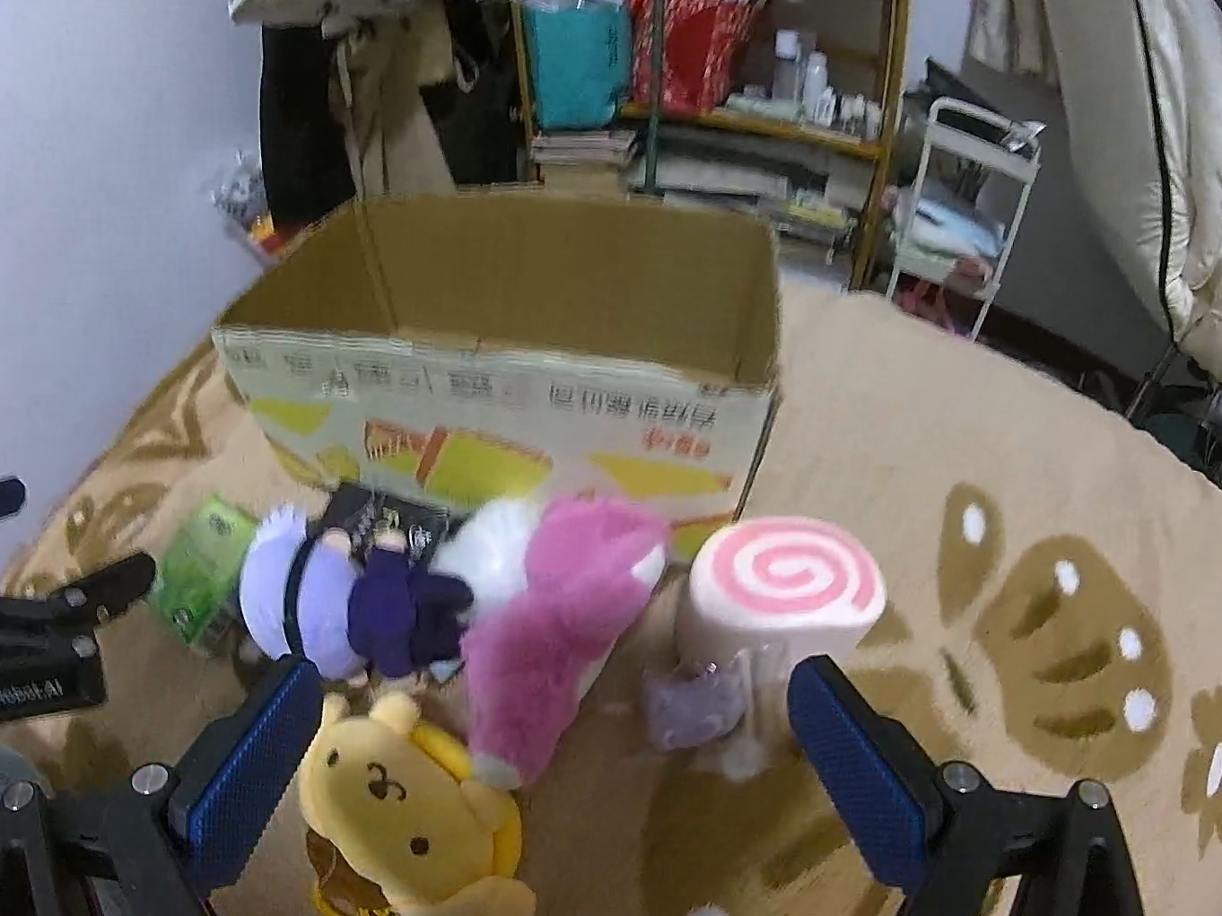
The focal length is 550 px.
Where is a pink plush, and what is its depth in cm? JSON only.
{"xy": [595, 558], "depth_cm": 18.6}
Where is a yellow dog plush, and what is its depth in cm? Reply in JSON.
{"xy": [386, 785], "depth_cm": 16.3}
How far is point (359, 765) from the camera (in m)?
0.168
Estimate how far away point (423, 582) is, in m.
0.212
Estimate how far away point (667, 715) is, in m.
0.194
